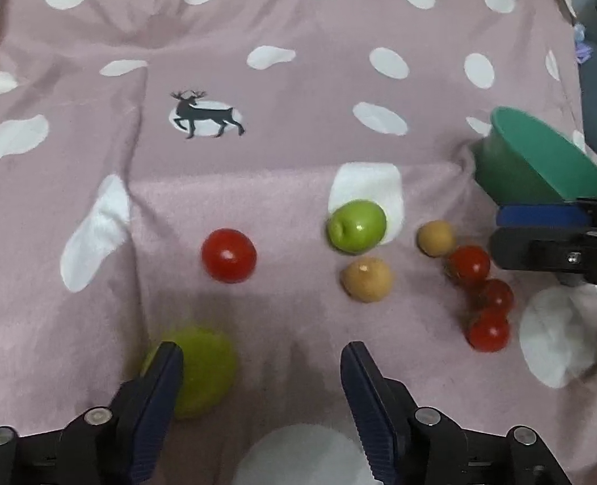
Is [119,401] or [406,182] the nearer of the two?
[119,401]

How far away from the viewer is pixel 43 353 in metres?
0.13

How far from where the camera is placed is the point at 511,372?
186mm

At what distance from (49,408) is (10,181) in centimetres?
19.3

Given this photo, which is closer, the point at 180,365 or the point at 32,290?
the point at 180,365

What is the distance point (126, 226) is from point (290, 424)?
0.431 feet

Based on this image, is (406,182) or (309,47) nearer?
(406,182)

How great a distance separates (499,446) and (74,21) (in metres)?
0.57

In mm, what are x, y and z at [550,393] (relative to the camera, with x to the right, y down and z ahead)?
(175, 98, 176)

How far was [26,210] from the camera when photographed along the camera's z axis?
0.625 feet

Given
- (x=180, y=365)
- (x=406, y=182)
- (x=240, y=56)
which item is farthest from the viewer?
(x=240, y=56)

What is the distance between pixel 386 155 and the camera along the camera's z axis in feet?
1.07

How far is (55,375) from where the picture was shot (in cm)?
12.2

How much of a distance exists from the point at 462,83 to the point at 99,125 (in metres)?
0.58

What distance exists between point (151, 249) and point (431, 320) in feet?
0.56

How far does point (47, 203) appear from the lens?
0.650 feet

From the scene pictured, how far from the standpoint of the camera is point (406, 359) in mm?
182

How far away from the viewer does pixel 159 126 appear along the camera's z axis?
282 mm

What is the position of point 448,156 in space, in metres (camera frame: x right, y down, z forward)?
(0.169, -0.096, 0.361)

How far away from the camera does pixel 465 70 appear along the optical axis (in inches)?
21.19

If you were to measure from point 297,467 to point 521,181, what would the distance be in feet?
0.83

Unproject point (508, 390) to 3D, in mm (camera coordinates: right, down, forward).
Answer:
(134, 89, 176)

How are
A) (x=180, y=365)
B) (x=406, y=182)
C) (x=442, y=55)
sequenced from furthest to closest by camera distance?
1. (x=442, y=55)
2. (x=406, y=182)
3. (x=180, y=365)
